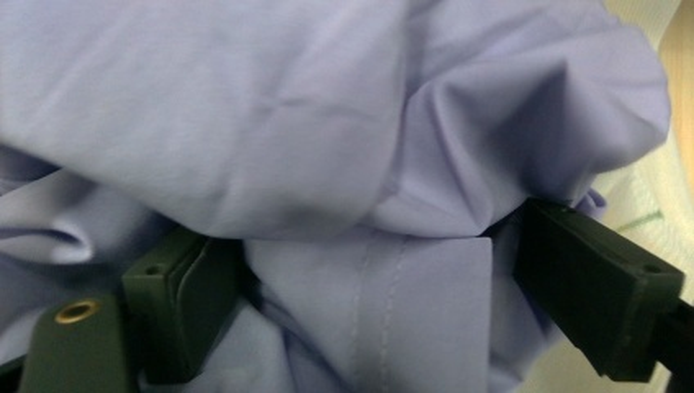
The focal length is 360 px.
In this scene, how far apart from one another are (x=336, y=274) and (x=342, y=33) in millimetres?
49

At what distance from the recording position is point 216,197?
66mm

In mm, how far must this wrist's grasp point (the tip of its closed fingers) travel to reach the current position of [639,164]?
99

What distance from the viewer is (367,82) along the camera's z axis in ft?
0.23

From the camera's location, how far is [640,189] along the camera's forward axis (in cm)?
12.5

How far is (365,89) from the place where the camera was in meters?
0.07

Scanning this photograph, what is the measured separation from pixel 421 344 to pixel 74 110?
0.08 metres

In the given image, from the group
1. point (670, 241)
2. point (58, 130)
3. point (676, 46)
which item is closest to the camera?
point (58, 130)

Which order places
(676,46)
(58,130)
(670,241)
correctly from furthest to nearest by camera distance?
(676,46)
(670,241)
(58,130)

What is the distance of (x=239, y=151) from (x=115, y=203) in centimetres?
3.7

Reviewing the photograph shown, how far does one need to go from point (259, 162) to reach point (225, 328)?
0.130 ft

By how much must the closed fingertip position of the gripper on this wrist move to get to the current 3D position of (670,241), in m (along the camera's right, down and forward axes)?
(0.100, 0.008, 0.006)

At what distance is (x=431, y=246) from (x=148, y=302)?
0.05 meters

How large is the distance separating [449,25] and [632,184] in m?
0.10

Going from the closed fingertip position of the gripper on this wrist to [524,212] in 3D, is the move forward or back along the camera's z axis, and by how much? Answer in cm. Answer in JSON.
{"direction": "back", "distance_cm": 2.7}

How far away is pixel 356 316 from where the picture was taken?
7.0cm

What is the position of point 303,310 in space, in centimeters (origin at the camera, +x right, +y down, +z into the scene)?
(-0.9, 2.3, 7.3)

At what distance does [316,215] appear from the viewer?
0.07m

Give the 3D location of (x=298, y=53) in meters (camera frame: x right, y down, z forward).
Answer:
(-0.010, -0.029, 0.072)

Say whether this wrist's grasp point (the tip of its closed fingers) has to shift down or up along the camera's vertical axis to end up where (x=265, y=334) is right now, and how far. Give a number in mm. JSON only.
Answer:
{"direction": "down", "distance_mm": 23}

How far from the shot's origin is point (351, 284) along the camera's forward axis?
0.07 m

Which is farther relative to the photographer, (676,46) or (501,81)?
(676,46)

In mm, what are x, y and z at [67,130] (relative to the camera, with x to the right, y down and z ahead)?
(-51, -12, 65)

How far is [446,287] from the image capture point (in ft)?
0.22

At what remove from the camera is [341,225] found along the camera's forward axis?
7.0 cm

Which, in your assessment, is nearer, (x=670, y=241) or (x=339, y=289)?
(x=339, y=289)
